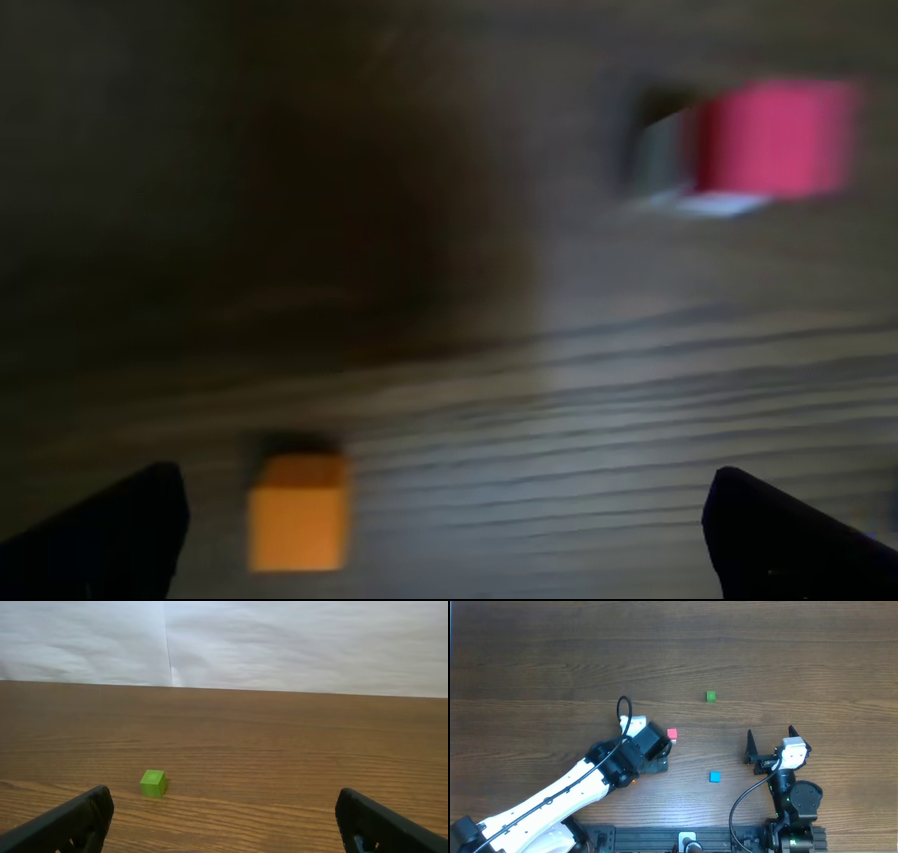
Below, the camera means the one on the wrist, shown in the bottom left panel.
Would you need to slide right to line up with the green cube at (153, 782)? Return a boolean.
false
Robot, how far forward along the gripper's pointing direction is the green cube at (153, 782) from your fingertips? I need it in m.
0.159
